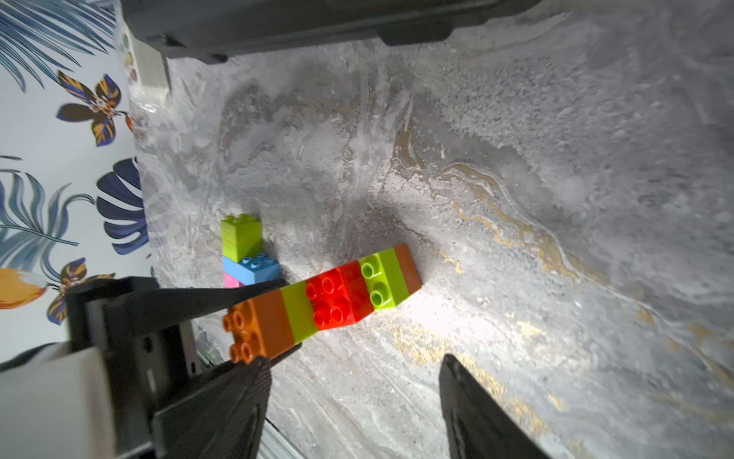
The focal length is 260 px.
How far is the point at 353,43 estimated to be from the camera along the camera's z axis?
186 millimetres

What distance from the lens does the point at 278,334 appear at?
144 millimetres

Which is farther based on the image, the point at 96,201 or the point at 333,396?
the point at 96,201

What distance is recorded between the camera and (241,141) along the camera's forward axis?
0.952 feet

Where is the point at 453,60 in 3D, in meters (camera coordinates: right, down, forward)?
(0.056, -0.088, 0.147)

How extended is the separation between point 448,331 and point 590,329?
0.074 metres

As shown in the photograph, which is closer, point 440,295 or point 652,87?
point 652,87

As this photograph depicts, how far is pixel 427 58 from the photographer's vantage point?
156 millimetres

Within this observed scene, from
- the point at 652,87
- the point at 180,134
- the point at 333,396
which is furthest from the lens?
the point at 180,134

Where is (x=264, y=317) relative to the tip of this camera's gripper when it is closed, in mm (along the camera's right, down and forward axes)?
(-51, -3, 46)

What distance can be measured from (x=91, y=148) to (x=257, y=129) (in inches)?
20.04

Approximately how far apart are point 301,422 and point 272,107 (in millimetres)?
327

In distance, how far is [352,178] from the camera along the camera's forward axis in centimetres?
20.4

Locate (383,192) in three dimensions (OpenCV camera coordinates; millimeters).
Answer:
(20, -22, 189)

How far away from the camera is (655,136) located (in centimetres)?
10.5

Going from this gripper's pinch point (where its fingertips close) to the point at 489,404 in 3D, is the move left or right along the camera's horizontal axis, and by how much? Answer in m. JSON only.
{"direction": "right", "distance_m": 0.036}

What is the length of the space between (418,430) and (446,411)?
0.479 feet

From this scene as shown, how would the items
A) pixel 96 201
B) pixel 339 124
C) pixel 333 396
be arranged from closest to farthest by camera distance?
pixel 339 124, pixel 333 396, pixel 96 201

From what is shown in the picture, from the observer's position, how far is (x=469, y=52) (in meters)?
0.142

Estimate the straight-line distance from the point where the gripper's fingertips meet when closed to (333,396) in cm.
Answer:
20.0

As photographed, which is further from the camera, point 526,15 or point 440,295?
point 440,295

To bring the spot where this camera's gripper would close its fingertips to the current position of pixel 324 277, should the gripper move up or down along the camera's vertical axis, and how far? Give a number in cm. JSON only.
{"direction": "up", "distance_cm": 2.2}

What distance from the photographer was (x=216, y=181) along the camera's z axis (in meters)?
0.341

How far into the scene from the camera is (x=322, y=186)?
224 mm

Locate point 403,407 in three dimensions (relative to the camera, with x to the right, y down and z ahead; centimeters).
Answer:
(3.9, 13.8, 20.7)

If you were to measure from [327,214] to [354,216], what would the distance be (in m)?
0.029

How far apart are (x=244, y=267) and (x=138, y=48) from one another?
341mm
